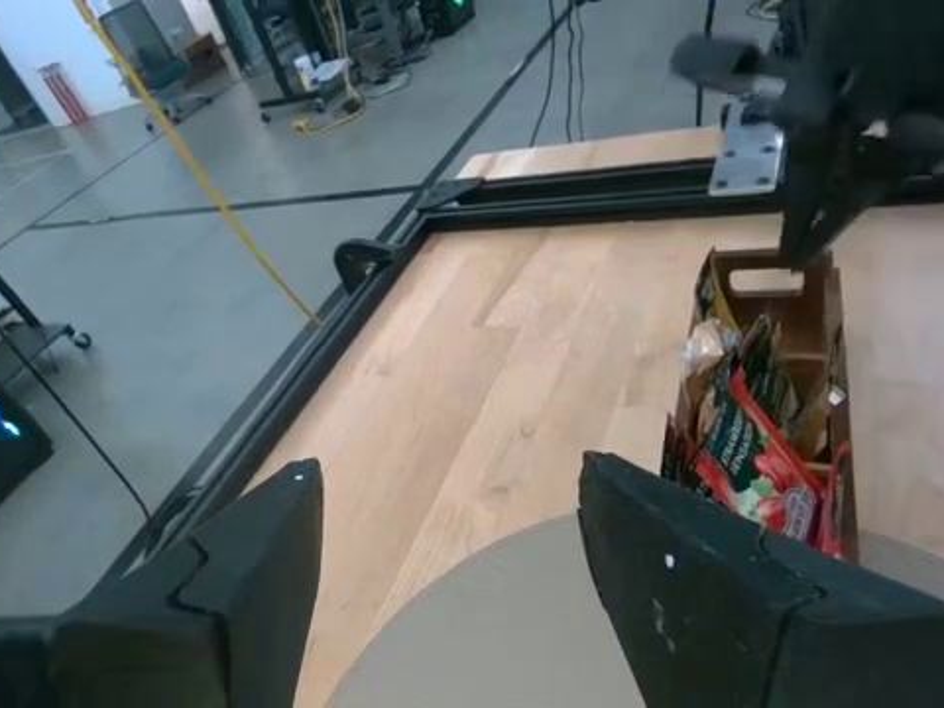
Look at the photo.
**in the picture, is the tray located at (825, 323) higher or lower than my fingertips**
higher

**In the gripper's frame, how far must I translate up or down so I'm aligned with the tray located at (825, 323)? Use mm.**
45 mm down

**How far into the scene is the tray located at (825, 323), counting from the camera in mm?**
350 mm

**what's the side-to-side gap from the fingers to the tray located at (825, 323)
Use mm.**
232 mm right

